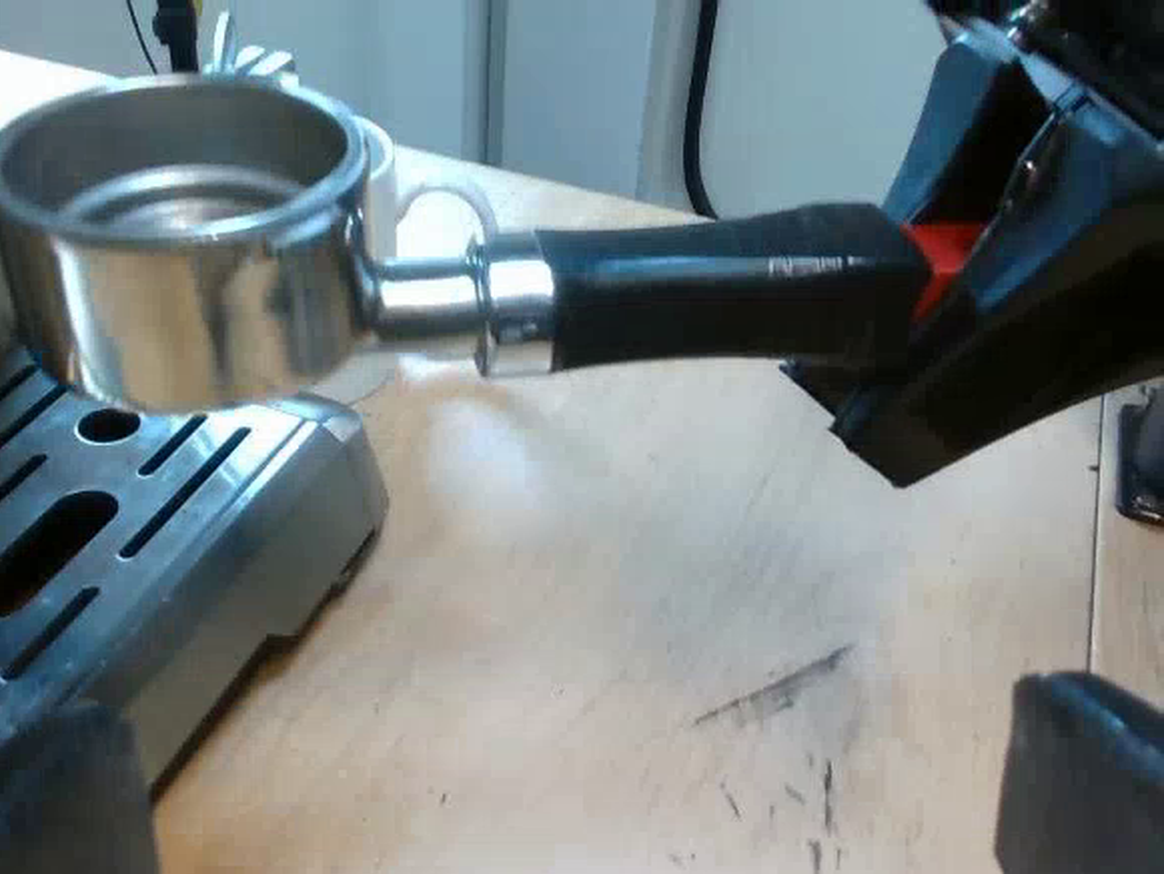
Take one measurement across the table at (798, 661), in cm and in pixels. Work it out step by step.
Actual span ≈ 26.9 cm
Edge pixels: (277, 661), (1084, 661)
Span in pixels = 1084 - 277 = 807 px
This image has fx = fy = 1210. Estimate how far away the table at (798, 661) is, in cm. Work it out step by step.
Depth = focal length · actual span / span in pixels = 1210 · 26.9 / 807 = 40.3 cm
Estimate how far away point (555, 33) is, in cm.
126.4
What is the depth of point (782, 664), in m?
0.403
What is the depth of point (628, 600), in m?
0.421
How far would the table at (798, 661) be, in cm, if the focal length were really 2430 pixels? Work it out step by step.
Depth = focal length · actual span / span in pixels = 2430 · 26.9 / 807 = 81.0 cm
